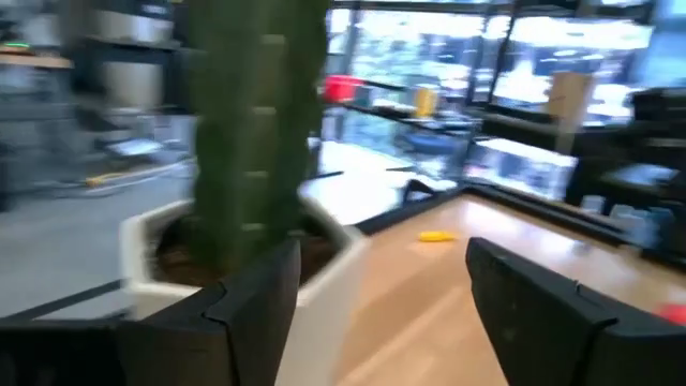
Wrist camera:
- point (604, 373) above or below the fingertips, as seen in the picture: below
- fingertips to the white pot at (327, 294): 8.6 centimeters
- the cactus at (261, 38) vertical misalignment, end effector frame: 6.9 centimeters up
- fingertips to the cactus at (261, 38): 10.9 centimeters
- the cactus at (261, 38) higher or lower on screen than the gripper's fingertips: higher
